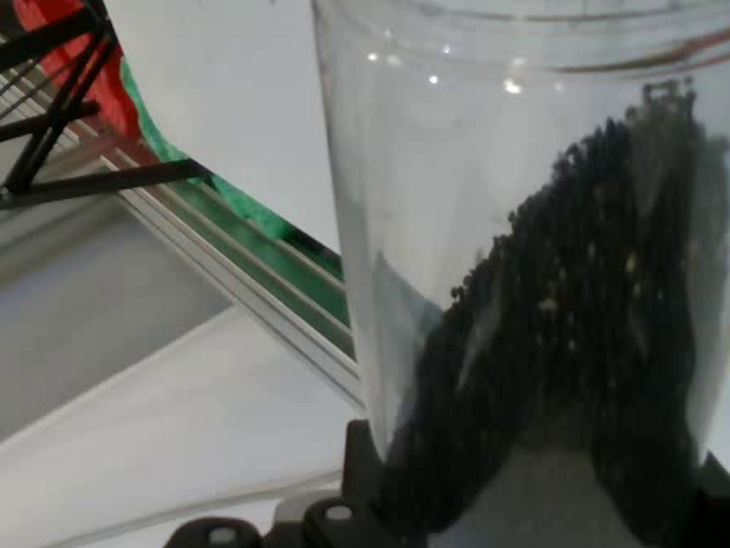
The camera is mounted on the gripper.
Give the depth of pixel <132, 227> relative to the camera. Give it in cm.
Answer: 106.8 centimetres
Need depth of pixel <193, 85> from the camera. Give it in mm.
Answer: 661 millimetres
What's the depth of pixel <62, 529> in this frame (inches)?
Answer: 29.8 inches
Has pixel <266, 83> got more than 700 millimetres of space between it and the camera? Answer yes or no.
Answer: no
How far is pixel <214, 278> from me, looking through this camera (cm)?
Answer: 91.6 centimetres
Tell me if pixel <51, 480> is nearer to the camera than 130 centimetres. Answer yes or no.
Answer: yes
